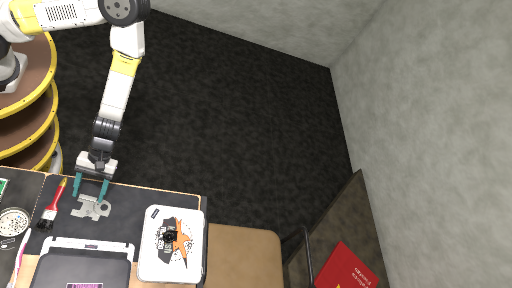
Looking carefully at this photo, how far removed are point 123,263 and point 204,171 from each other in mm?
1226

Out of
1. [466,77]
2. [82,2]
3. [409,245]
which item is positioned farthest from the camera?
[409,245]

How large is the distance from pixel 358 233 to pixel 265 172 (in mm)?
770

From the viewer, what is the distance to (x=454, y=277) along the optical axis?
1868mm

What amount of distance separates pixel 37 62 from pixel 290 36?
7.828 feet

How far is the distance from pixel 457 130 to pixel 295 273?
1.279 meters

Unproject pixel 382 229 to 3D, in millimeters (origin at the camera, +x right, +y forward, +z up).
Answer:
(893, 2416, -603)

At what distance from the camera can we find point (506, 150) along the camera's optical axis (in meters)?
1.751

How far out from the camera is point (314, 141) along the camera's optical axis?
2842mm

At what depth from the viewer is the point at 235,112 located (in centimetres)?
264.3

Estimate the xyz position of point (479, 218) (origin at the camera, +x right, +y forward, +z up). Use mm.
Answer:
(1180, 1808, -393)

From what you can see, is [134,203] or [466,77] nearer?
[134,203]

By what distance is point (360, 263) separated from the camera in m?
2.210

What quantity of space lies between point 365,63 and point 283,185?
1.356 meters

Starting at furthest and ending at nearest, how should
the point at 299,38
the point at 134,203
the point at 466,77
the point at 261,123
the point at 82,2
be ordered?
1. the point at 299,38
2. the point at 261,123
3. the point at 466,77
4. the point at 134,203
5. the point at 82,2

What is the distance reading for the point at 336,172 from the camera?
2.758m

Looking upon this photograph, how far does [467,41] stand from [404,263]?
56.46 inches

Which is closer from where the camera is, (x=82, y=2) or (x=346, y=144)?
(x=82, y=2)

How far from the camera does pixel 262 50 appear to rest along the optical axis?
3201 mm

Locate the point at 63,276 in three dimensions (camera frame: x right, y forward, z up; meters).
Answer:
(-0.533, 0.948, -0.367)

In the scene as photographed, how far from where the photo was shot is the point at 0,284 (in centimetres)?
91.7

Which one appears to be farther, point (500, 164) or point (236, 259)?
point (500, 164)

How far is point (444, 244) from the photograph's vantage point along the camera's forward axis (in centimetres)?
196.1
